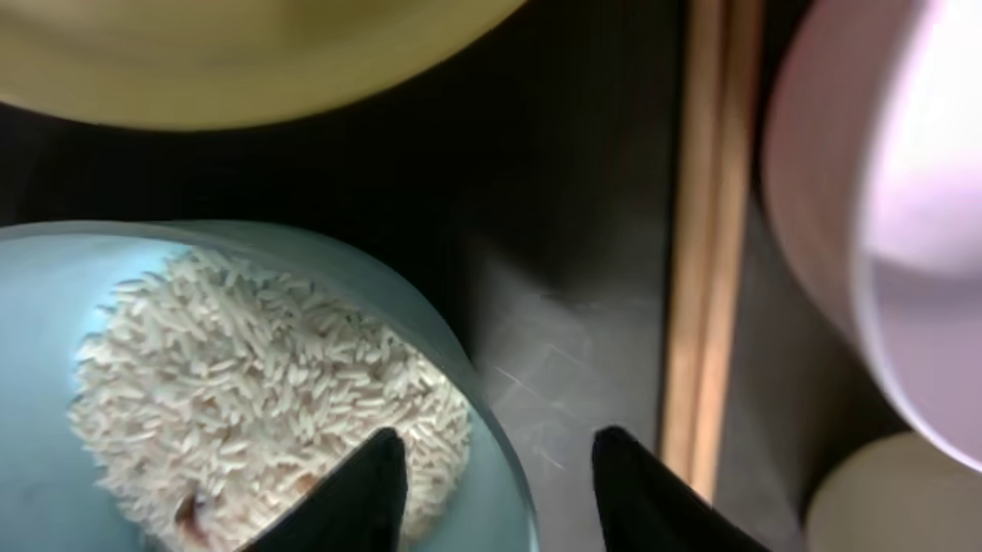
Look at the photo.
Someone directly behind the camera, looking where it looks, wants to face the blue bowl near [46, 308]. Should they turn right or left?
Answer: Left
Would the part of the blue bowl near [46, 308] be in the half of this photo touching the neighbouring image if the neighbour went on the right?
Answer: No
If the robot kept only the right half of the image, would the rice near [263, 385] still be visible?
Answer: No
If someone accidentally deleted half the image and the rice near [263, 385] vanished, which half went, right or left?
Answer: Left
